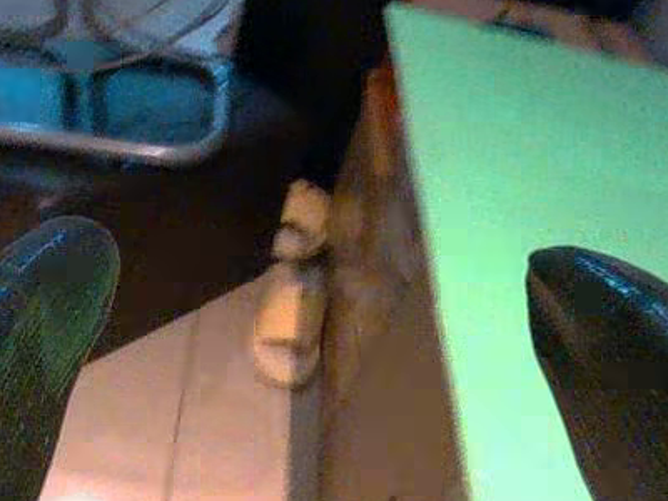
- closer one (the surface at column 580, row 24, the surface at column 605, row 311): surface at column 605, row 311
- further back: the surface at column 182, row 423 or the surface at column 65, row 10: surface at column 182, row 423
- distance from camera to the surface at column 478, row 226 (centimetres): 39
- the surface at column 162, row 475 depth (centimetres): 80
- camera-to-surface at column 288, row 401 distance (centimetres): 90
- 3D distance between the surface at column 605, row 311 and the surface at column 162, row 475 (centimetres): 79
